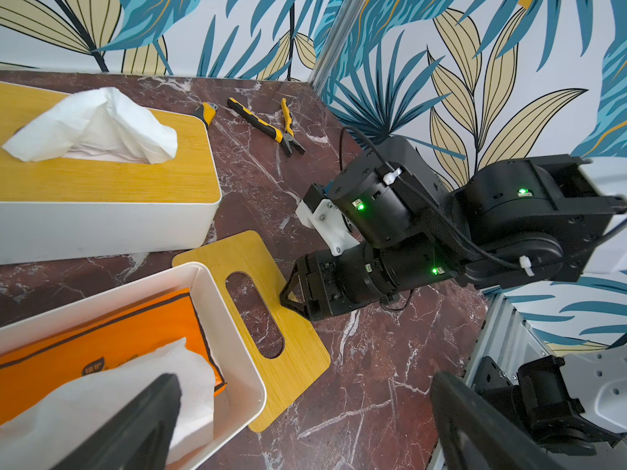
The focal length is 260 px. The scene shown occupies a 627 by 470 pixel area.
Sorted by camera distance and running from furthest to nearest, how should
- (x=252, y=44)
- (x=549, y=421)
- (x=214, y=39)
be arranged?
(x=252, y=44) → (x=214, y=39) → (x=549, y=421)

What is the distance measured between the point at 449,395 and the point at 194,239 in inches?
11.89

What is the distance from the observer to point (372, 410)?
0.344 meters

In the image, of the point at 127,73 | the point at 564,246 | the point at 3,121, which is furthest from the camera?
the point at 127,73

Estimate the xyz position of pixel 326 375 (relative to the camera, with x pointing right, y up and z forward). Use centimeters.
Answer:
(1.6, -16.8, 33.8)

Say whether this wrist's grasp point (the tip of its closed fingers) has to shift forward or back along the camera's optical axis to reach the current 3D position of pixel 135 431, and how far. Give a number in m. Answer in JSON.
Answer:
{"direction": "back", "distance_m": 0.026}

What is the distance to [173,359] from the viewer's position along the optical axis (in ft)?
0.590

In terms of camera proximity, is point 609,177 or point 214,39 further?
point 214,39

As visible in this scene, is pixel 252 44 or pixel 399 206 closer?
pixel 399 206

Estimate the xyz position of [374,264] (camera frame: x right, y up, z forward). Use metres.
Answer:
(0.058, -0.026, 0.254)

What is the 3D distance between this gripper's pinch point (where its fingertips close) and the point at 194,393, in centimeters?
12.5

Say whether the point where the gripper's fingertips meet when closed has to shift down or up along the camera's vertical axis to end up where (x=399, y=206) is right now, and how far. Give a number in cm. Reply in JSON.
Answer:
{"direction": "up", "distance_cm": 7.0}

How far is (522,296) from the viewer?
63.0cm

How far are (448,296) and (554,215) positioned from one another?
0.426 m

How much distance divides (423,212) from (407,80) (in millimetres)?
573

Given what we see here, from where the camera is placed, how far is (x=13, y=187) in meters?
0.191

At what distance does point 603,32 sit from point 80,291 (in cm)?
79.6

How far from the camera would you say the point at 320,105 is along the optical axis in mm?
714

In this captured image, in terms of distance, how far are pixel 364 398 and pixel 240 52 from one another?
665 millimetres

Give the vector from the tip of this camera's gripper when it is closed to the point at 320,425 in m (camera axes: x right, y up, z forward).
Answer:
(0.011, -0.155, 0.209)

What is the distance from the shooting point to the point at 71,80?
1.229ft

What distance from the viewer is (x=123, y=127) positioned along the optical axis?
0.696 feet

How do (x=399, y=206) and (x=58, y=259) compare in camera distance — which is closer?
(x=399, y=206)

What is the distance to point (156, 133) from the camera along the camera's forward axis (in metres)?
0.223

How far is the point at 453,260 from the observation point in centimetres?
20.9

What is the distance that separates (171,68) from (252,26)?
0.190 m

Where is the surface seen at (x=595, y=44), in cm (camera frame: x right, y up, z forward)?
(45.4, 28.9, 43.9)
